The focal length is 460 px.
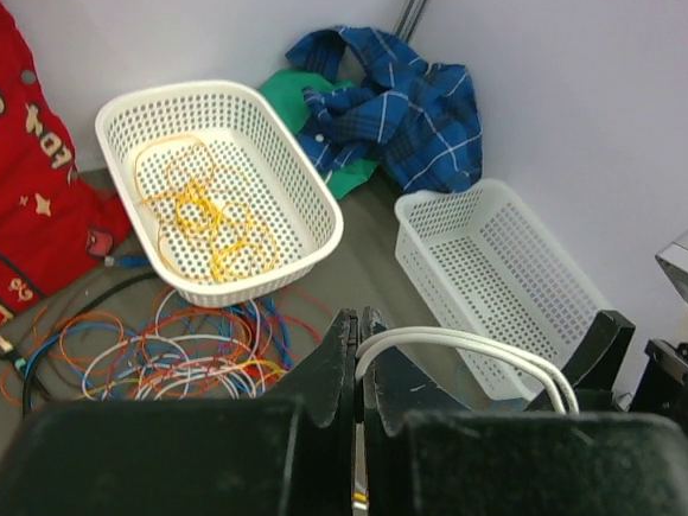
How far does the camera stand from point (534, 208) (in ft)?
2.549

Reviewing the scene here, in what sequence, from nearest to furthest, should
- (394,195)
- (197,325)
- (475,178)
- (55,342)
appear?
1. (55,342)
2. (197,325)
3. (475,178)
4. (394,195)

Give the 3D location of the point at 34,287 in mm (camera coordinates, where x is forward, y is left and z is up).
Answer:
(511, 338, -33)

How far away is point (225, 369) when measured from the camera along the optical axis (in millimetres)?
547

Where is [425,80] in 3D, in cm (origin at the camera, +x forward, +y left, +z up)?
(72.9, -12.9, 28.2)

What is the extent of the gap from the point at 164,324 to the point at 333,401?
1.767 ft

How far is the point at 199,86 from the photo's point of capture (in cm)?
70.1

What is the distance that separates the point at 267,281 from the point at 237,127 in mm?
337

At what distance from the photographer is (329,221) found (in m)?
0.625

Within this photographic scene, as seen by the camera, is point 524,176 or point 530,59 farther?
point 524,176

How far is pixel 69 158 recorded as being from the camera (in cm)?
53.5

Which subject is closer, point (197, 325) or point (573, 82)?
point (197, 325)

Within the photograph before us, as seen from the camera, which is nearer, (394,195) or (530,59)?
(530,59)

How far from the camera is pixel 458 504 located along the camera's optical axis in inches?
1.15

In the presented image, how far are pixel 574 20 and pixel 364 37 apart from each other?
318 mm

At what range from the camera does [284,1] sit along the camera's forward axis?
2.256 feet

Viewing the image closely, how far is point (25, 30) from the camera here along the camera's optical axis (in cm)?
53.0

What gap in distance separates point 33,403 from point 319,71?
0.622 meters

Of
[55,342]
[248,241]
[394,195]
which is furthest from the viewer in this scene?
[394,195]

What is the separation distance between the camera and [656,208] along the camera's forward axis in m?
0.620

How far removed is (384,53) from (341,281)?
1.325ft

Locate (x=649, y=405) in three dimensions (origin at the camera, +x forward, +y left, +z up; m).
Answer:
(0.242, -0.165, -0.079)

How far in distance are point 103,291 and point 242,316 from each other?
0.553ft
